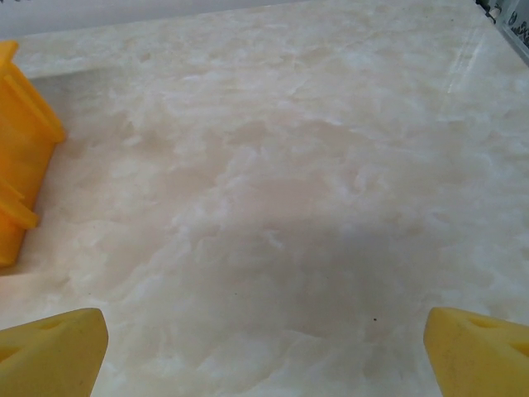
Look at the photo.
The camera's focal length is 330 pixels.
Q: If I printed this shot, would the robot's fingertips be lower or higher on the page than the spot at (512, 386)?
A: Higher
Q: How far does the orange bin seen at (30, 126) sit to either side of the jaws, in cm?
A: Left by 18.7cm
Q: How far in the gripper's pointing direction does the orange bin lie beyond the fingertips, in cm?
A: 19.0cm
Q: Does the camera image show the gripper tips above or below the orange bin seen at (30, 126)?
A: Below
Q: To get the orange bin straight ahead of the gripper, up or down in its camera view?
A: Up
